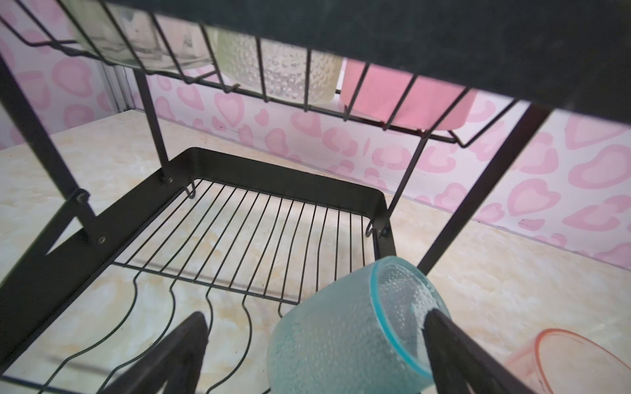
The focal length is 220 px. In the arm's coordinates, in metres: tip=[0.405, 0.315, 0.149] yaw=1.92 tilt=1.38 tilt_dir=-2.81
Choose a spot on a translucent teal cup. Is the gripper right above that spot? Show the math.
Translucent teal cup: pixel (347, 343)
Going straight down, the gripper lands at: (297, 377)
Error right in the image ≈ 0.023 m
Error up in the image ≈ 0.003 m
Image right, in the arm's axes = (cos(yaw), sin(yaw)) = (cos(1.92), sin(1.92)) = (-0.342, 0.940)
Image up, in the arm's axes = (-sin(yaw), cos(yaw)) = (-0.940, -0.342)
Move = error right × image right + error up × image up = 0.023 × (-0.342, 0.940) + 0.003 × (-0.940, -0.342) = (-0.011, 0.021) m
Target = tip + move = (0.405, 0.315) + (-0.011, 0.021) = (0.394, 0.336) m
Length of the move = √((-0.011)² + 0.021²) = 0.024 m
Lined up (within 0.02 m)? 0.024 ≥ 0.02, so no
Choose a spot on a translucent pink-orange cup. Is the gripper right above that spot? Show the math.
Translucent pink-orange cup: pixel (562, 364)
Going straight down, the gripper lands at: (297, 377)
Error right in the image ≈ 0.197 m
Error up in the image ≈ 0.014 m
Image right, in the arm's axes = (cos(yaw), sin(yaw)) = (cos(1.92), sin(1.92)) = (-0.342, 0.940)
Image up, in the arm's axes = (-sin(yaw), cos(yaw)) = (-0.940, -0.342)
Move = error right × image right + error up × image up = 0.197 × (-0.342, 0.940) + 0.014 × (-0.940, -0.342) = (-0.081, 0.180) m
Target = tip + move = (0.405, 0.315) + (-0.081, 0.180) = (0.324, 0.495) m
Length of the move = √((-0.081)² + 0.180²) = 0.197 m
Lined up (within 0.02 m)? 0.197 ≥ 0.02, so no
